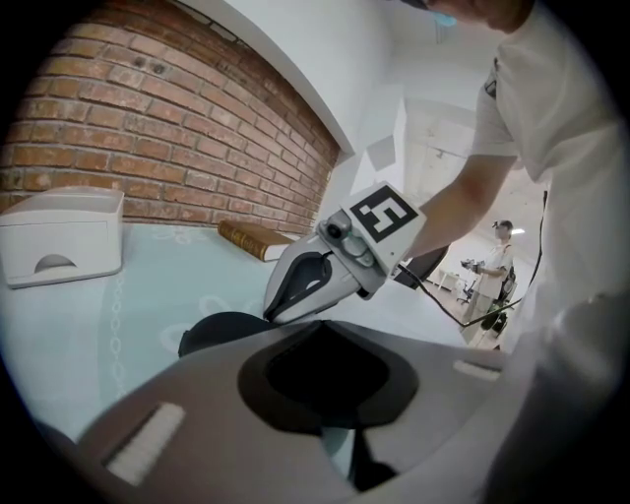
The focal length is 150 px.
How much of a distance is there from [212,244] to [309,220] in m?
0.747

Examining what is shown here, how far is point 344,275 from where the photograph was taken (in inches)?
5.99

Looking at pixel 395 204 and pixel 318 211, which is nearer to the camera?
pixel 395 204

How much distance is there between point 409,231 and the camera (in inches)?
4.85

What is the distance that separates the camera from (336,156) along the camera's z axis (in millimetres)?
965

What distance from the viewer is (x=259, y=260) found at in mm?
351

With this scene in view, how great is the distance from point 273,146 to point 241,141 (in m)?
0.154

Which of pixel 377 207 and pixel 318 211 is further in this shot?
pixel 318 211

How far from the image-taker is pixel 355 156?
2.989 feet

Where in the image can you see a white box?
[60,237]

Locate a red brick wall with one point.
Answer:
[147, 127]

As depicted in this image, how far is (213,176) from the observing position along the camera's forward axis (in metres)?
0.434

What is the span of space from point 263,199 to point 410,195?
5.594 metres

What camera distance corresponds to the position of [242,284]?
0.758 feet

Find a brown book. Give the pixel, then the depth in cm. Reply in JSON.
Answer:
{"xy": [254, 239], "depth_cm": 35.8}

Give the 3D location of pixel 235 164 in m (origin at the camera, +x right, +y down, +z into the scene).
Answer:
(-0.310, -0.328, 0.481)

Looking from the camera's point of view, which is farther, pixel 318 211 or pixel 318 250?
pixel 318 211

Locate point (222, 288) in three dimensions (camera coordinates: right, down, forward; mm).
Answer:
(-143, 59, 200)

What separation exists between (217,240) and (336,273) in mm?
373

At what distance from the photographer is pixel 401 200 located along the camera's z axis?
13.5 cm
